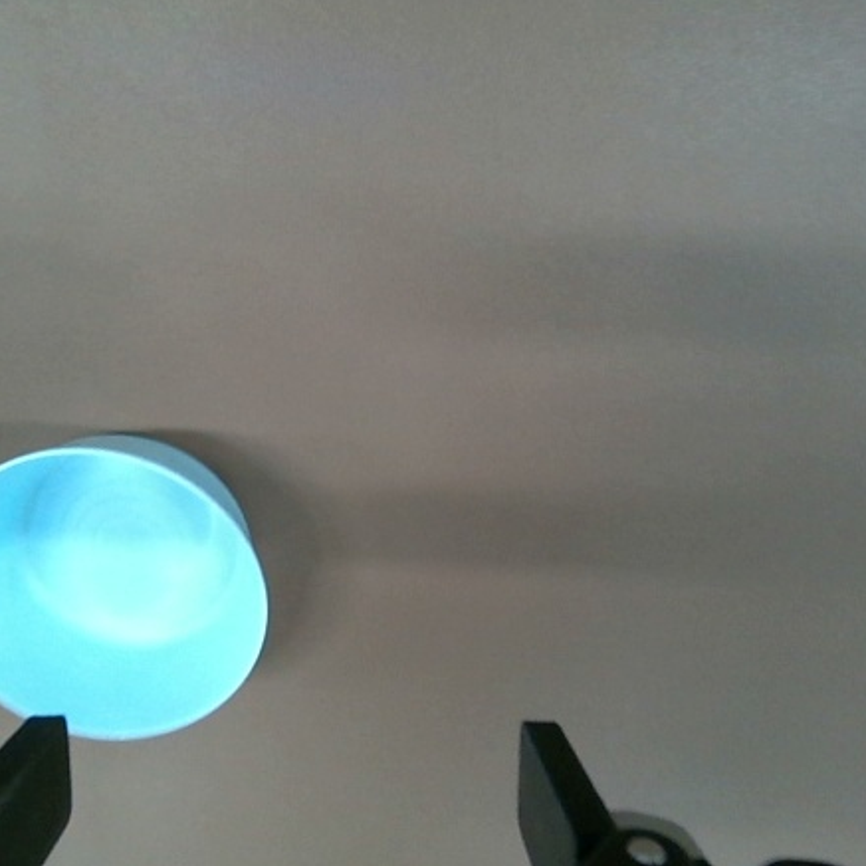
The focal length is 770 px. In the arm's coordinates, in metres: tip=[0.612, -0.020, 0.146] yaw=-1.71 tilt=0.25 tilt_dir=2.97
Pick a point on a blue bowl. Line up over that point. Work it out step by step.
Blue bowl: at (98, 595)
Where the gripper would land: (323, 477)
Error right in the image ≈ -0.095 m
Error up in the image ≈ -0.052 m
Image right, in the arm's axes = (cos(yaw), sin(yaw)) = (cos(-1.71), sin(-1.71)) = (-0.139, -0.990)
Image up, in the arm's axes = (-sin(yaw), cos(yaw)) = (0.990, -0.139)
Move = error right * image right + error up * image up = -0.095 * (-0.139, -0.990) + (-0.052) * (0.990, -0.139) = (-0.038, 0.101) m
Target = tip + move = (0.612, -0.020) + (-0.038, 0.101) = (0.574, 0.081) m
Length of the move = sqrt((-0.038)^2 + 0.101^2) = 0.108 m
Lined up before moving (within 0.02 m)? 0.108 >= 0.02, so no
